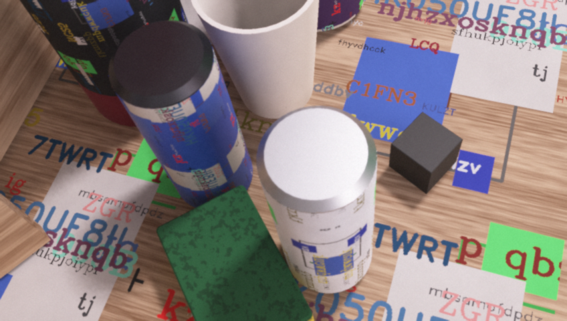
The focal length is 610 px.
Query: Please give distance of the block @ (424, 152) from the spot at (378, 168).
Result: 4.1 cm
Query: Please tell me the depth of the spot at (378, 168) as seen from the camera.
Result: 40.5 cm
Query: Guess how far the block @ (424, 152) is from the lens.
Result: 37.3 cm
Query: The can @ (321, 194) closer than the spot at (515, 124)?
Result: Yes
